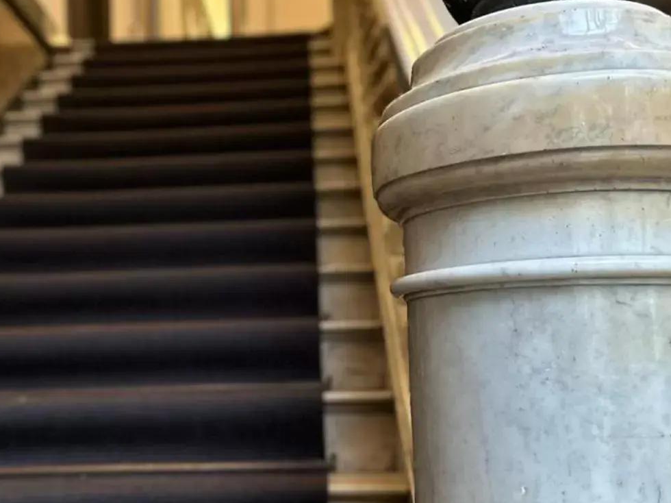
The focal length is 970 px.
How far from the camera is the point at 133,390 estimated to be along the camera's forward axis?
7.08 feet

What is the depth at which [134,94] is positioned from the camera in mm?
4108

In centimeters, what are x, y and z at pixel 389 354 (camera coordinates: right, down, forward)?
(11, 21, 202)

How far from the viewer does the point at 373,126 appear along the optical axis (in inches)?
98.5

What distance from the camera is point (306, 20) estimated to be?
24.2ft

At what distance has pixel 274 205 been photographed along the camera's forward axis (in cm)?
295

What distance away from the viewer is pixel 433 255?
90cm

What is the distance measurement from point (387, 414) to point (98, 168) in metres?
1.69

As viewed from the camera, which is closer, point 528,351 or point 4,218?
point 528,351

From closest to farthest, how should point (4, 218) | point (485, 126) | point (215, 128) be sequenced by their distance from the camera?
point (485, 126) < point (4, 218) < point (215, 128)

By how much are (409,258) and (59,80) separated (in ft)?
12.6

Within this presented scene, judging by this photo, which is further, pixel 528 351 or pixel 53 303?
pixel 53 303

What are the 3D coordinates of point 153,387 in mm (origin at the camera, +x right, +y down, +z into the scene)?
(-415, 310, 2189)

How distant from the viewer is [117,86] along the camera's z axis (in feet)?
14.4

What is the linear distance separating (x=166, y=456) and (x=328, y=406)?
0.36 m

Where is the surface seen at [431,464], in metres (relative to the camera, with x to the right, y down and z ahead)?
(0.09, 0.19, 0.90)

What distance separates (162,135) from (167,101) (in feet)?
1.89

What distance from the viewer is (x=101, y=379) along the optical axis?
230 centimetres

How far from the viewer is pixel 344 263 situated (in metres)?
2.62

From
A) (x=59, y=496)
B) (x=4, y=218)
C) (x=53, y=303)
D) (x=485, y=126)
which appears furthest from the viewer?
(x=4, y=218)

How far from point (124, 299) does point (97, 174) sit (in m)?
0.88

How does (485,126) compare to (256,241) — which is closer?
(485,126)

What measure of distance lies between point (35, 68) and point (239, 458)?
10.1 feet
